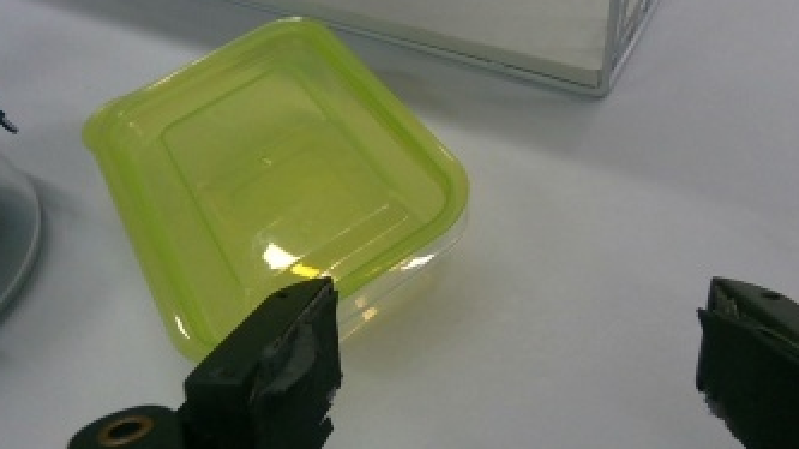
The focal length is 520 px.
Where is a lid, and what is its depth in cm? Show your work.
Position in the image: (281, 178)
Endpoints: (134, 245), (407, 111)
Span in pixels = sqrt((407 - 134)^2 + (245 - 111)^2) = 304 px
True span: about 11.2 cm
Depth = focal length * true span / span in pixels = 520 * 11.2 / 304 = 19.2 cm
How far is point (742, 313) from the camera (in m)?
0.088
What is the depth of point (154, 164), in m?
0.210
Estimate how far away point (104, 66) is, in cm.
32.5
